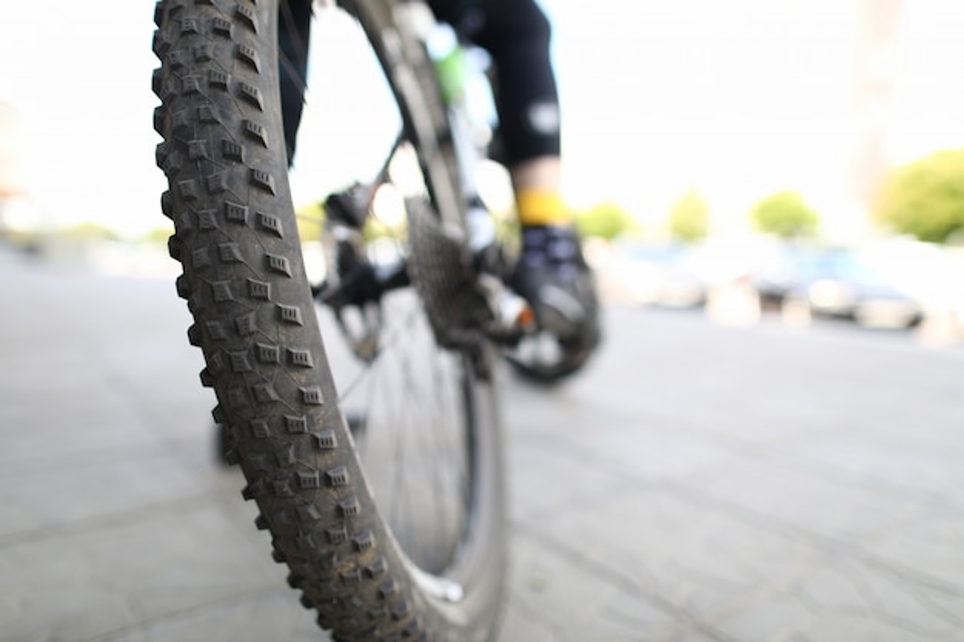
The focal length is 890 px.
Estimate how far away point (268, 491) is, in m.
1.04
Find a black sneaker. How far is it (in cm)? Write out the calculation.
Position in the image: (558, 285)
Endpoints: (535, 227), (584, 350)
Size in pixels = sqrt((584 - 535)^2 + (350 - 227)^2) = 132 px
Real size: about 21.1 cm
Distance = focal length * real size / size in pixels = 890 * 21.1 / 132 = 142.3 cm
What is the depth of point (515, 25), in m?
1.43
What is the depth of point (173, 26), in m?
1.05
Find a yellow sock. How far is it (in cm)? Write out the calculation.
Position in the image: (542, 208)
Endpoints: (516, 202), (573, 216)
Size in pixels = sqrt((573 - 516)^2 + (216 - 202)^2) = 59 px
Real size: about 9.4 cm
Distance = focal length * real size / size in pixels = 890 * 9.4 / 59 = 141.8 cm
